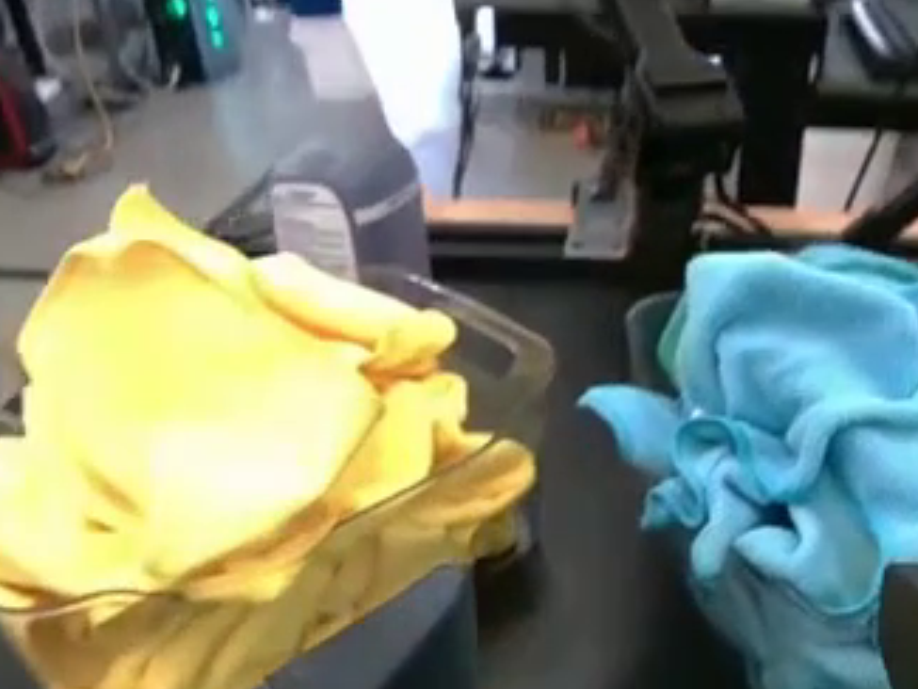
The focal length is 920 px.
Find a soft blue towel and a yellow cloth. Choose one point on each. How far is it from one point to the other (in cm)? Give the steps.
Soft blue towel: pixel (882, 430), depth ≈ 31.8 cm
Yellow cloth: pixel (168, 549), depth ≈ 30.3 cm
Gap across the image ≈ 24.5 cm
Depth gap = 31.8 − 30.3 = 1.5 cm
Straight-line distance = √(gap across the image² + depth gap²) = √(24.5² + 1.5²) = 24.5 cm
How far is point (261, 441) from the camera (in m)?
0.325
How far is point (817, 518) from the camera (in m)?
0.322
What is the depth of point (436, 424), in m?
0.417
